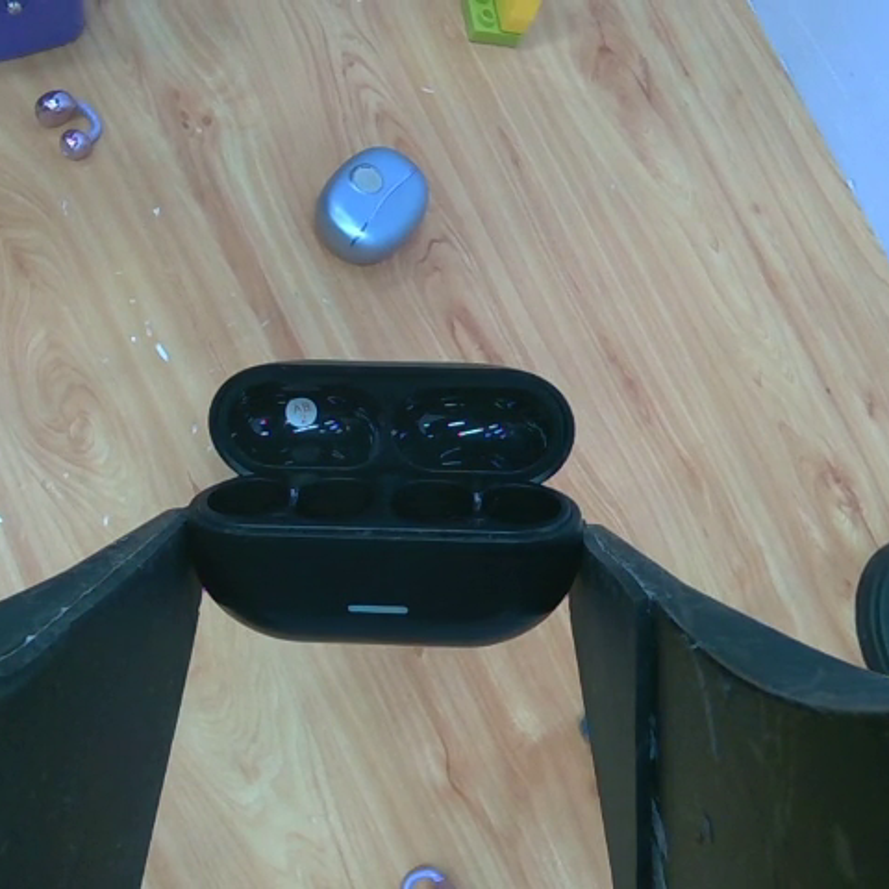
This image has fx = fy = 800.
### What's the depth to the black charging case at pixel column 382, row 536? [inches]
About 4.9 in.

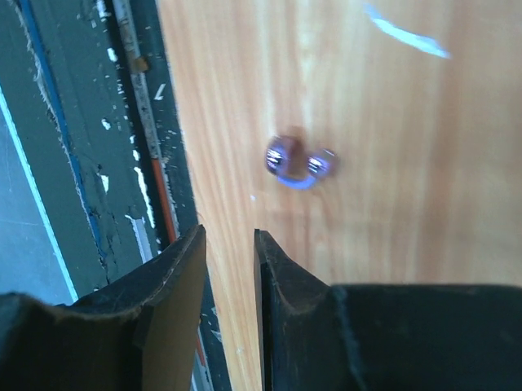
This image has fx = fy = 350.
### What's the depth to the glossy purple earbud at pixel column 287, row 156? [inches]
About 6.4 in.

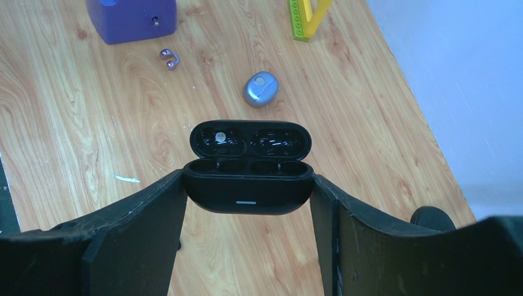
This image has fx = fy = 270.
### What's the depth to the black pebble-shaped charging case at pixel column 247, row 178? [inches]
About 4.9 in.

